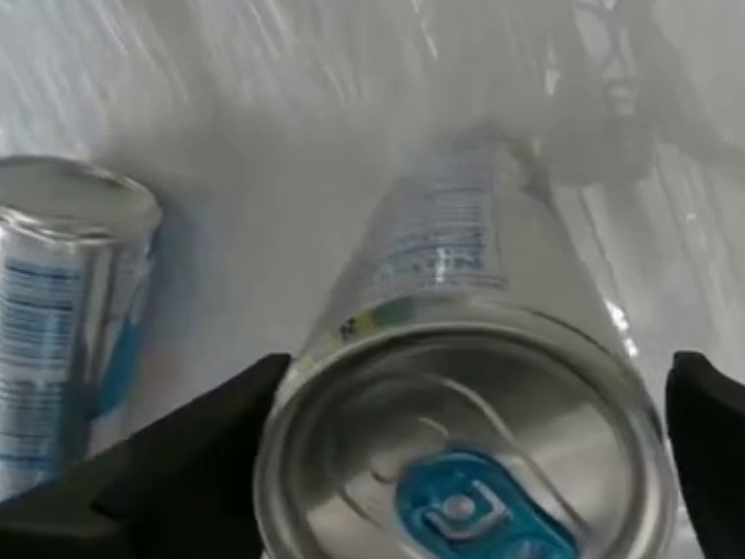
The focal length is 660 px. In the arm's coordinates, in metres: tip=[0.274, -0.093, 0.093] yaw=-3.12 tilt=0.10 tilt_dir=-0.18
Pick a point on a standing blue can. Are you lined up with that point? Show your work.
Standing blue can: pixel (460, 391)
Spot straight below the gripper: (484, 389)
Error right in the image ≈ -0.003 m
Error up in the image ≈ 0.014 m
Image right, in the arm's axes = (cos(yaw), sin(yaw)) = (cos(-3.12), sin(-3.12)) = (-1.000, -0.022)
Image up, in the arm's axes = (-sin(yaw), cos(yaw)) = (0.022, -1.000)
Move = error right × image right + error up × image up = -0.003 × (-1.000, -0.022) + 0.014 × (0.022, -1.000) = (0.003, -0.014) m
Goal = tip + move = (0.274, -0.093) + (0.003, -0.014) = (0.277, -0.107) m
Distance to move = √(0.003² + (-0.014)²) = 0.014 m
Lined up (within 0.02 m)? 0.014 < 0.02, so yes
